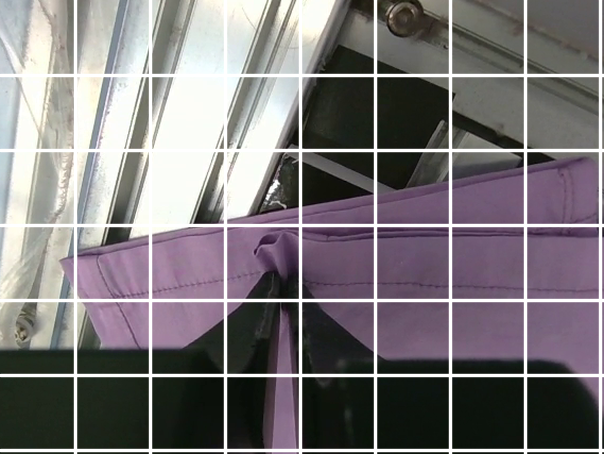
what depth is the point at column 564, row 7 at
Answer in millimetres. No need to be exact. approx. 144 millimeters
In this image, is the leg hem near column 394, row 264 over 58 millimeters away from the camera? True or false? true
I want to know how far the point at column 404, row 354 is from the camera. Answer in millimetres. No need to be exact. approx. 156 millimeters
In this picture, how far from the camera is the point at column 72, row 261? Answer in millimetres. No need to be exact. approx. 157 millimeters
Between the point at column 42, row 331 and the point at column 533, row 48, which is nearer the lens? the point at column 533, row 48
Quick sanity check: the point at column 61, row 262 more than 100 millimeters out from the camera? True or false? true
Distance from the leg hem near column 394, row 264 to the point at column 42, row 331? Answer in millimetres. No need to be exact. approx. 152 millimeters
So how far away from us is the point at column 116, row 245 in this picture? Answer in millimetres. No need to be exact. approx. 153 millimeters
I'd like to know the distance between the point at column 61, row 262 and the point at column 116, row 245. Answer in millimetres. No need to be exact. approx. 25 millimeters
